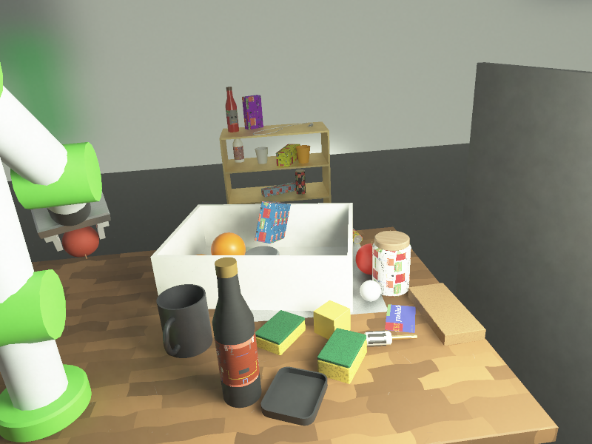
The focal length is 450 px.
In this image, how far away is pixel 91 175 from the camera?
0.733 m

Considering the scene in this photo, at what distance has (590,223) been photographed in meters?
0.801

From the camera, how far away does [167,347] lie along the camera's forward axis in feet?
2.421

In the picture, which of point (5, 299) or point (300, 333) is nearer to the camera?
point (5, 299)

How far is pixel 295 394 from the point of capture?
69.0 cm

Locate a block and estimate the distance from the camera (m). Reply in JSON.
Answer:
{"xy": [331, 319], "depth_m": 0.792}

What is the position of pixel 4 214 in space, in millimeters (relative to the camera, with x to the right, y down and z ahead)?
(-368, -10, 566)

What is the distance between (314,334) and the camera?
0.830 m

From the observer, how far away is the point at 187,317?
761 millimetres

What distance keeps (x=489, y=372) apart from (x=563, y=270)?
0.313 metres

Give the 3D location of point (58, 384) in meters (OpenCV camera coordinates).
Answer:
(-0.352, 0.241, 0.667)

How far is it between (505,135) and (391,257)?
42.9cm

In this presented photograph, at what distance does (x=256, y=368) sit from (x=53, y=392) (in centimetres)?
29.8

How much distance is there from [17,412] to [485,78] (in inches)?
45.74

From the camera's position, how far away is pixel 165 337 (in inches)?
28.86

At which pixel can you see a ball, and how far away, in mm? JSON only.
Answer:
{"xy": [370, 291], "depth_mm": 900}

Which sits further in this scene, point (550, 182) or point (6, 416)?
point (550, 182)

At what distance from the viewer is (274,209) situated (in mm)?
969

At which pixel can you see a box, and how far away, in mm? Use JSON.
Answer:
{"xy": [445, 314], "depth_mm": 826}

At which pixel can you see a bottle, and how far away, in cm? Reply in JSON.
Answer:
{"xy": [235, 339], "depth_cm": 62.9}

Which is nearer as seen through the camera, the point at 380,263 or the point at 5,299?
the point at 5,299
